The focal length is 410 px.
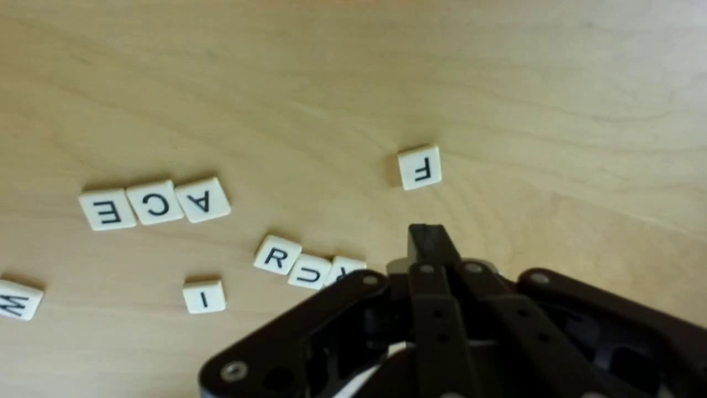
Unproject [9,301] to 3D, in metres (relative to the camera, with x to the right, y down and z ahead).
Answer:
(-0.162, 0.046, 0.189)

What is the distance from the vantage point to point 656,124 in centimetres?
20.0

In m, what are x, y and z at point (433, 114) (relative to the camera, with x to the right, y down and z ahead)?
(0.034, -0.039, 0.178)

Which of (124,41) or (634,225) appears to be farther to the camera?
(634,225)

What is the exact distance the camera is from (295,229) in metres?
0.200

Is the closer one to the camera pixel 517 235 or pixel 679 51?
pixel 679 51

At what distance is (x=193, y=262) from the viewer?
0.200 m

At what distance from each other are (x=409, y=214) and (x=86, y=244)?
0.499 feet

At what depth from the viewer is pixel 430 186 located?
0.199 meters

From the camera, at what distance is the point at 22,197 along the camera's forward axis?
0.168 metres

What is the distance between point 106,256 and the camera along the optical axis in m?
0.190

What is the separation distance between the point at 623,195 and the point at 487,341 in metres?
0.171

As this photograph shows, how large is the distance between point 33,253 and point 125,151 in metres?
0.070

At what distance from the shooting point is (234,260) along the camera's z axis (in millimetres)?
203

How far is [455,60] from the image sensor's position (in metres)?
0.167

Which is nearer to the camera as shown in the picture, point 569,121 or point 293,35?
point 293,35

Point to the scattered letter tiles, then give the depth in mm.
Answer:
(156, 202), 174 mm

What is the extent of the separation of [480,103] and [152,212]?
152 mm
